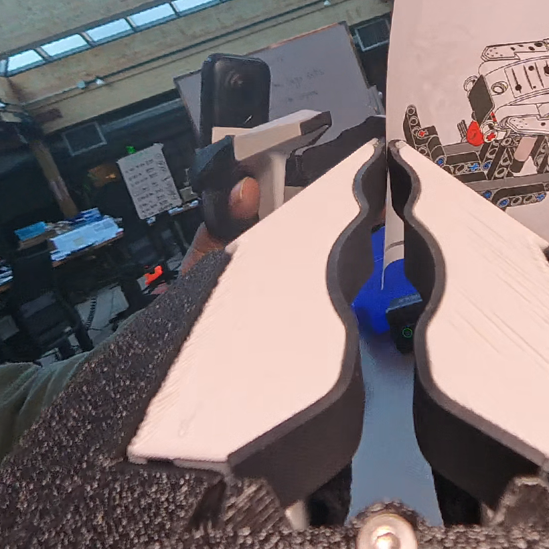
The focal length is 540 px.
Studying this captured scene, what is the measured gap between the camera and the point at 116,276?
521.7 cm

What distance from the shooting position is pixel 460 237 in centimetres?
9.4

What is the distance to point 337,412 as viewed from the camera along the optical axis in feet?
0.239

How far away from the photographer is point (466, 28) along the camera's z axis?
12.5cm

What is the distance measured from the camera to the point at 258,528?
0.062 metres

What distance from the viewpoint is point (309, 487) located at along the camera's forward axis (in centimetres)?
7.9
